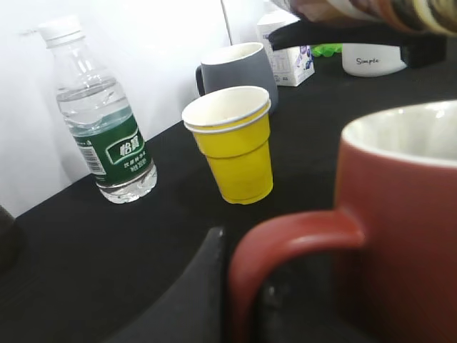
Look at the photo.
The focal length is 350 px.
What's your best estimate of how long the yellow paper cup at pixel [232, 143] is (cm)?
10.0
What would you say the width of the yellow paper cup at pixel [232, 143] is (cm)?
5.8
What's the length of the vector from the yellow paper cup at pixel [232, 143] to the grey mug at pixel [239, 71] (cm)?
16.9
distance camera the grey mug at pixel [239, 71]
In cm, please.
40.9
